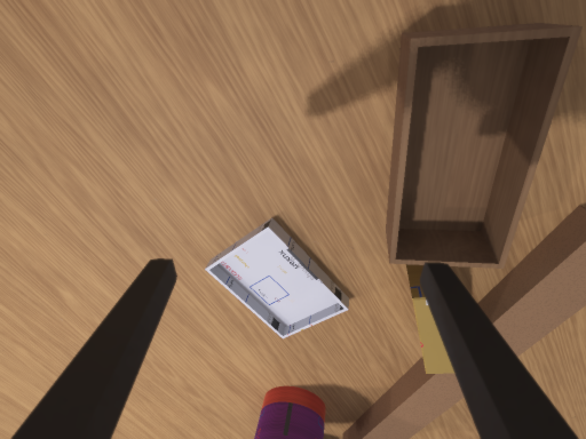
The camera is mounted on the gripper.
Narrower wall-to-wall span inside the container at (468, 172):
4.9 cm
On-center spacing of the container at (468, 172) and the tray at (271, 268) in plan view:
13.7 cm
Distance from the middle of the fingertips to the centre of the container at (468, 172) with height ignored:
6.4 cm
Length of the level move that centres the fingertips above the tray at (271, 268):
9.6 cm
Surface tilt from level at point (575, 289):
0°
